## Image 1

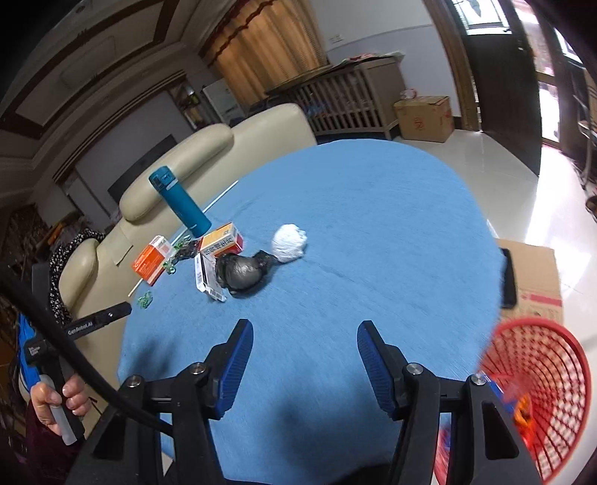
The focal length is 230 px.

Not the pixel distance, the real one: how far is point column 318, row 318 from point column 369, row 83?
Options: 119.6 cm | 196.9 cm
196.9 cm
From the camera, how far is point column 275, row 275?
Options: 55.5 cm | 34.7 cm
34.7 cm
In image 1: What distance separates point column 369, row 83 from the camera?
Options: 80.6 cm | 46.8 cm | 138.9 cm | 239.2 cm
138.9 cm
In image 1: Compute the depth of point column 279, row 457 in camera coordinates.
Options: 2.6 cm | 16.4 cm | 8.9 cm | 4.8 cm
16.4 cm
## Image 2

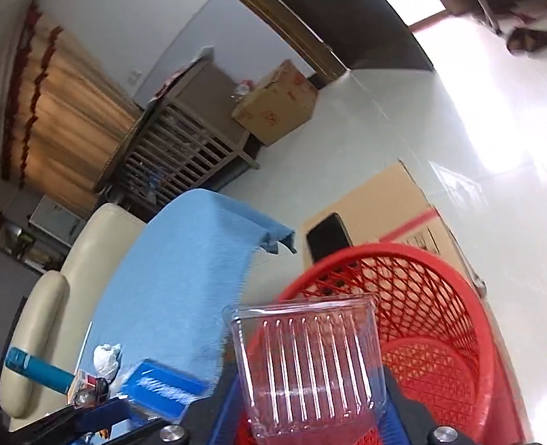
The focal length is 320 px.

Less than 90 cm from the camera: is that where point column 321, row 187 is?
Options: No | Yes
No
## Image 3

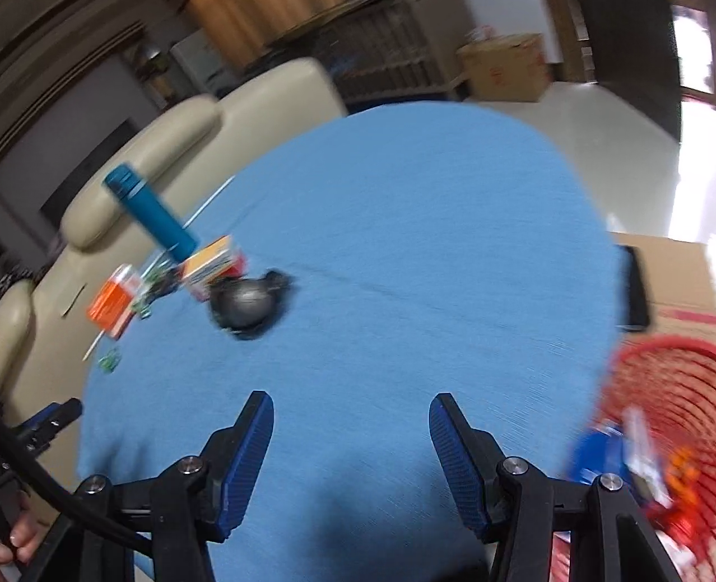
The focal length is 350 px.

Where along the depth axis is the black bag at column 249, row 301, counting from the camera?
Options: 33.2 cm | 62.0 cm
33.2 cm
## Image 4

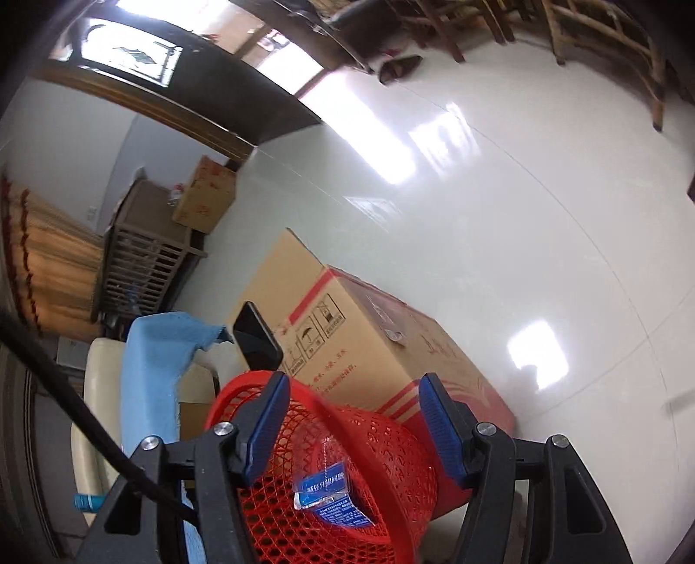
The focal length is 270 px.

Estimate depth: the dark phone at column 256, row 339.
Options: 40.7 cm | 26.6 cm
40.7 cm
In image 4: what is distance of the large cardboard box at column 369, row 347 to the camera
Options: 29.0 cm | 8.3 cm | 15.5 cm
29.0 cm
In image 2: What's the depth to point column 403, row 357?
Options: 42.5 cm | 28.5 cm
28.5 cm
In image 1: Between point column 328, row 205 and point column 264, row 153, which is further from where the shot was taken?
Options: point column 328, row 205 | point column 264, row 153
point column 264, row 153
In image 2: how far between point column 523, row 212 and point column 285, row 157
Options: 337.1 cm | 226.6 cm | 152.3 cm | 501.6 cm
152.3 cm
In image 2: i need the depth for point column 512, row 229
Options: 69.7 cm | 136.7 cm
69.7 cm
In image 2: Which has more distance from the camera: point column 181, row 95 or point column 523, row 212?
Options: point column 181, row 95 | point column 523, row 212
point column 181, row 95
